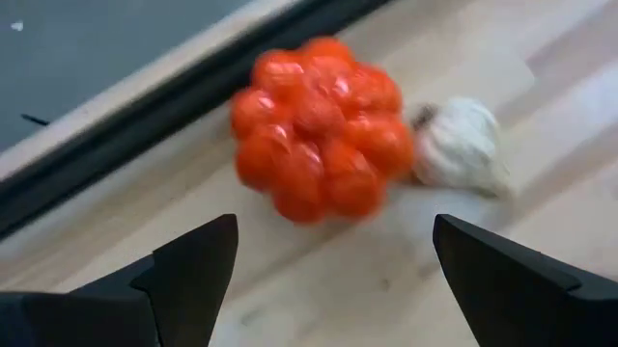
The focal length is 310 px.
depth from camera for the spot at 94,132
16.5 cm
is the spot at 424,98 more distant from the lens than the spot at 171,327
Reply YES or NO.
YES
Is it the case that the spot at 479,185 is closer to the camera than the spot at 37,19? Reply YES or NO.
YES
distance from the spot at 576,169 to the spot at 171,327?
20.4 cm
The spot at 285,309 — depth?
16.5 cm
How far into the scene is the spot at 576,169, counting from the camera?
16.7 cm
